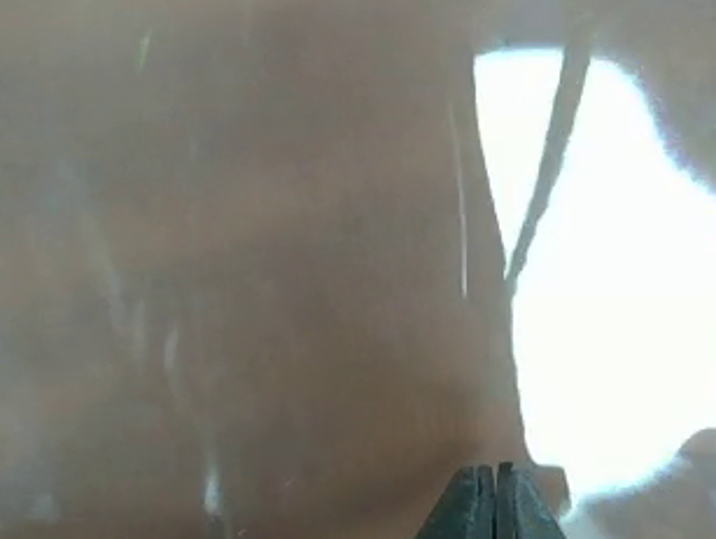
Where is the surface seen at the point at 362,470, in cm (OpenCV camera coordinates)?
(0.1, 3.6, 16.4)

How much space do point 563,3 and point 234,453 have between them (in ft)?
0.308

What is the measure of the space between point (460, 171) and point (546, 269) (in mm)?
23

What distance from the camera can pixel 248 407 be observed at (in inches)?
6.32

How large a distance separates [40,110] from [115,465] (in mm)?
58

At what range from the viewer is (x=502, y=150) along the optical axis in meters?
0.156

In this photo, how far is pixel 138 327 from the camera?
158 millimetres

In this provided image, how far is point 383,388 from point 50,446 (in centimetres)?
5.6

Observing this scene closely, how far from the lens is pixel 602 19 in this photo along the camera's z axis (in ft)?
0.502

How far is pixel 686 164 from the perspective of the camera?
15.7cm

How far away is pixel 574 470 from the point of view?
0.542ft

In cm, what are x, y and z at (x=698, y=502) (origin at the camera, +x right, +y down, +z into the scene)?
(6.6, 4.5, 16.7)

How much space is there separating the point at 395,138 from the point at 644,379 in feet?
0.205

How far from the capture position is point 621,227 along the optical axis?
15.9 cm

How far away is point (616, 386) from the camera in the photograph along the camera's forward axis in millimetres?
163

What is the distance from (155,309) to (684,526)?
10.6cm

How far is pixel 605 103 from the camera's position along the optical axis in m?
0.155

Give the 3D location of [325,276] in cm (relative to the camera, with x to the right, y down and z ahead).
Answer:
(-0.5, 0.1, 15.8)
